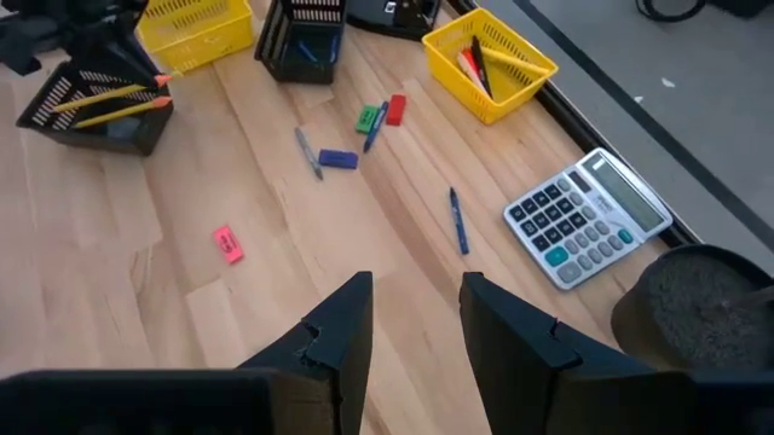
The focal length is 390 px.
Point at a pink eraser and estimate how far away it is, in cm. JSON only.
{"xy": [224, 236], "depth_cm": 46.4}
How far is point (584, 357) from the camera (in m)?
0.062
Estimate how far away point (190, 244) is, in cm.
46.5
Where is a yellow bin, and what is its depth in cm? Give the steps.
Position in the image: (479, 19)
Endpoints: (453, 93), (511, 30)
Apparent span = sqrt((511 - 453)^2 + (93 - 30)^2) = 86 px
True span ≈ 12.0 cm
Distance = focal length * true span / apparent span = 390 * 12.0 / 86 = 54.4 cm
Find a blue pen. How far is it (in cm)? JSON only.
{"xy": [452, 193], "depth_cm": 48.7}
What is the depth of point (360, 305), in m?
0.083
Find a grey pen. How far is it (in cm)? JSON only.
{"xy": [299, 133], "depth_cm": 53.2}
